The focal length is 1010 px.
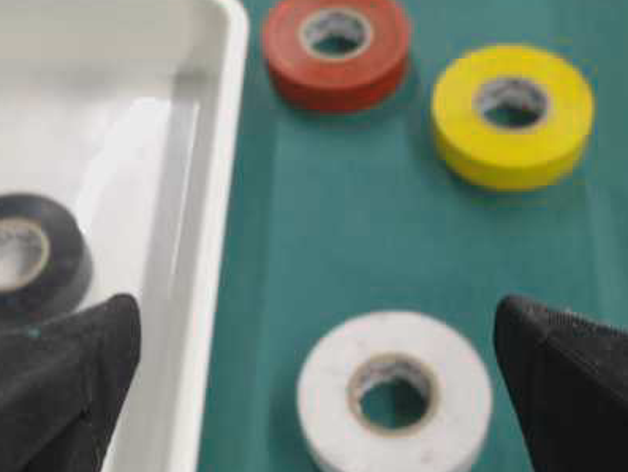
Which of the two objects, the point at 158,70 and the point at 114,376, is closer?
the point at 114,376

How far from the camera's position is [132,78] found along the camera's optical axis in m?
0.518

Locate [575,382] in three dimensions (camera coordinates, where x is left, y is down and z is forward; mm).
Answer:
(-33, 19, 128)

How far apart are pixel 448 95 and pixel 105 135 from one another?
168mm

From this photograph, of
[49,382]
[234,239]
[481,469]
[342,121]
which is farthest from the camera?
[342,121]

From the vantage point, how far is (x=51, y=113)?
50.7cm

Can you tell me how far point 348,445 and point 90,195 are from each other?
0.182 metres

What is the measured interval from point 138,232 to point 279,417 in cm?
11.5

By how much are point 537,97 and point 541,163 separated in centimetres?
4.4

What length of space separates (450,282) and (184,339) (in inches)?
4.85

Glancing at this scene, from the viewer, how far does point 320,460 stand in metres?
0.388

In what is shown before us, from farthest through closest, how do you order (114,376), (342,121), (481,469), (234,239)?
1. (342,121)
2. (234,239)
3. (481,469)
4. (114,376)

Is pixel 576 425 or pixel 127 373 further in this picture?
pixel 127 373

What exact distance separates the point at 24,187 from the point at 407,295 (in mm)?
190

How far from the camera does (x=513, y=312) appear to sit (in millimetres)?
155

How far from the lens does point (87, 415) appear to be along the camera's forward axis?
14.3cm

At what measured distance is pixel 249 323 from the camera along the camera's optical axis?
1.437ft

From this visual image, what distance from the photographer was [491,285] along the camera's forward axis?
443 mm

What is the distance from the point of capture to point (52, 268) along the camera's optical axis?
430mm

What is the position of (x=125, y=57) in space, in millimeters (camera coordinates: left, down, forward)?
(96, -91, 517)

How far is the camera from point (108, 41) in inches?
20.14

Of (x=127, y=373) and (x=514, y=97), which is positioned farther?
(x=514, y=97)

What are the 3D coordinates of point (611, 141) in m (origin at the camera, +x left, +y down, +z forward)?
(-0.142, -0.045, 0.484)
